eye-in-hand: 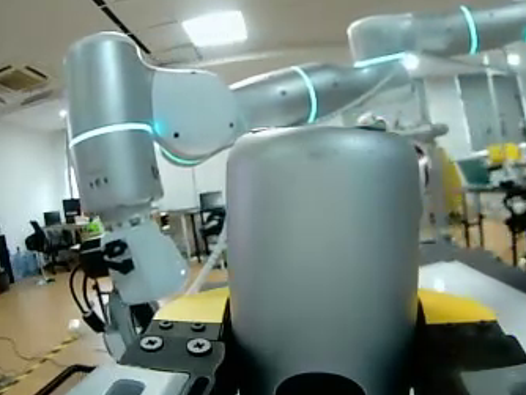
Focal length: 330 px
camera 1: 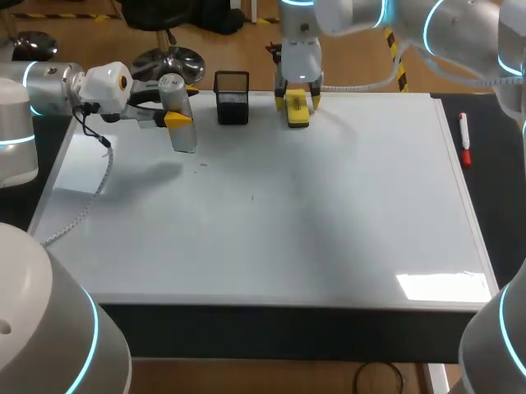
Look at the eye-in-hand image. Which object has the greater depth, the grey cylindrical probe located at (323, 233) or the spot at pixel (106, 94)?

The spot at pixel (106, 94)

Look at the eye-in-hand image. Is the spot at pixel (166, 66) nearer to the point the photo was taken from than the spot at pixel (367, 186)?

No

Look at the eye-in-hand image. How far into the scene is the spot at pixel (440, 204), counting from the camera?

209.7 cm

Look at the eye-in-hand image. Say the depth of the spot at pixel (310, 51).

388.9 cm

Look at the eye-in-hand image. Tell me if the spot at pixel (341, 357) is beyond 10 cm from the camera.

No

